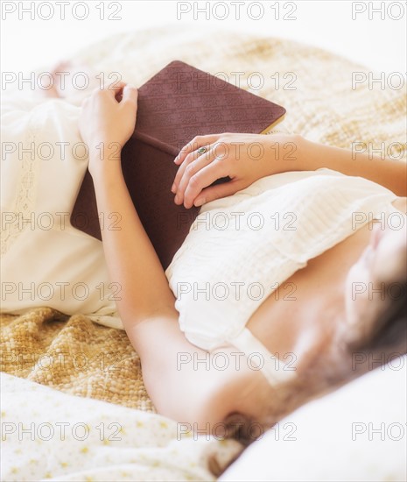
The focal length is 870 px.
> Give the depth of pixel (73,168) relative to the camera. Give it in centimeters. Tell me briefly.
Around 109.4 cm.
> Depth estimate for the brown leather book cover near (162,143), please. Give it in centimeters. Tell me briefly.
The camera is 106.7 cm from the brown leather book cover near (162,143).
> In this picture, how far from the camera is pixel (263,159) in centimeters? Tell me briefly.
Roughly 105.9 cm from the viewpoint.
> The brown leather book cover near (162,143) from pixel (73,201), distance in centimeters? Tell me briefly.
My estimate is 13.8 cm.
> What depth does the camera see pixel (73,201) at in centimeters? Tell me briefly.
Pixel (73,201) sits about 110.1 cm away.
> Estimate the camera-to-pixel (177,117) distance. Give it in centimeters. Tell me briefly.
Estimated at 109.5 cm.
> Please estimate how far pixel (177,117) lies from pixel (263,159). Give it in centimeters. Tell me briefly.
Looks like 12.6 cm.
